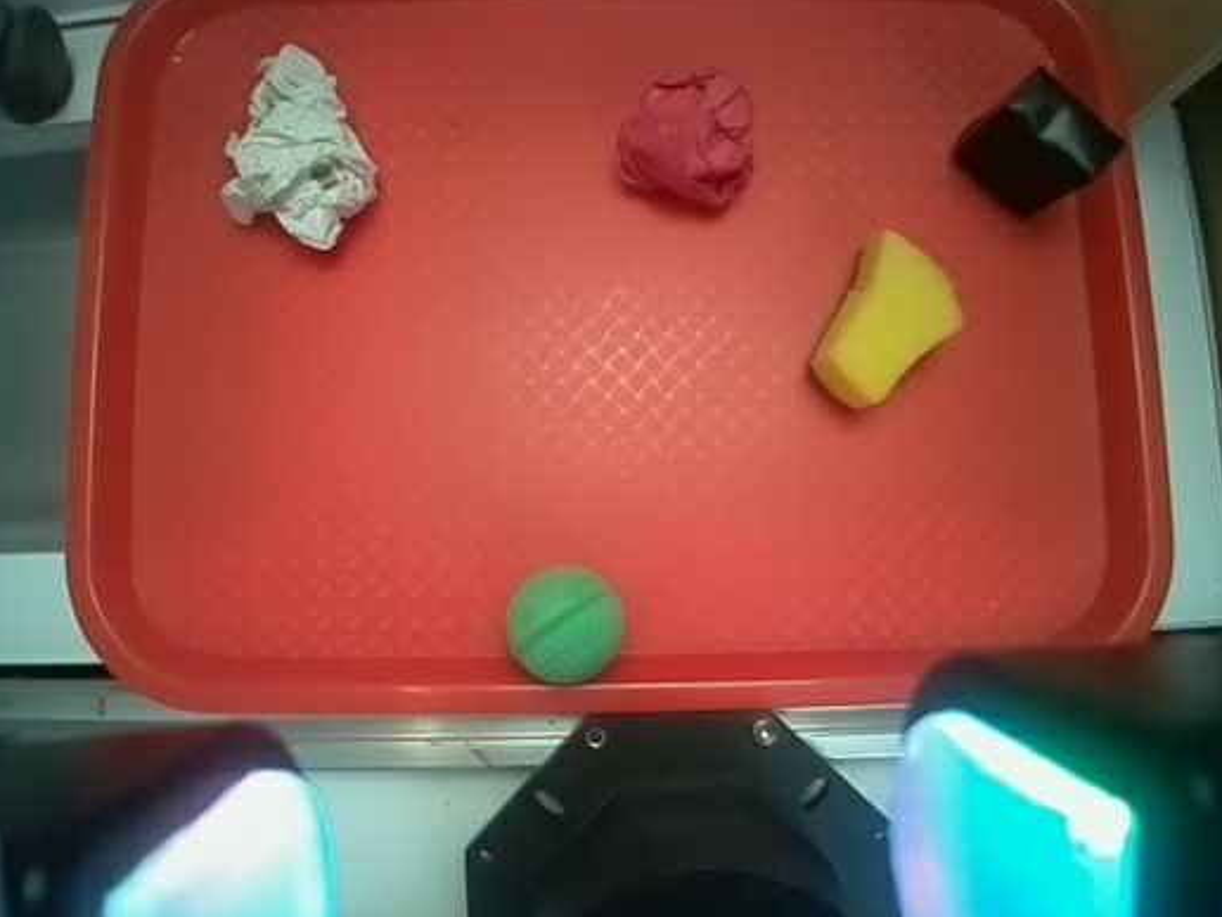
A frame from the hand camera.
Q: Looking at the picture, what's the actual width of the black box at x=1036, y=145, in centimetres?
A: That'd be about 4.6 cm.
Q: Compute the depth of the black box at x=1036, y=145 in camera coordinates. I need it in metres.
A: I'd estimate 0.265 m.
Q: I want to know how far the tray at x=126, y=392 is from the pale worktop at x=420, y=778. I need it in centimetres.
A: About 18.3 cm apart.
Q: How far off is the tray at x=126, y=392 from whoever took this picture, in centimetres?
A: Around 28.9 cm.
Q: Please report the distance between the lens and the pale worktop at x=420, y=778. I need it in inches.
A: 11.1 in.
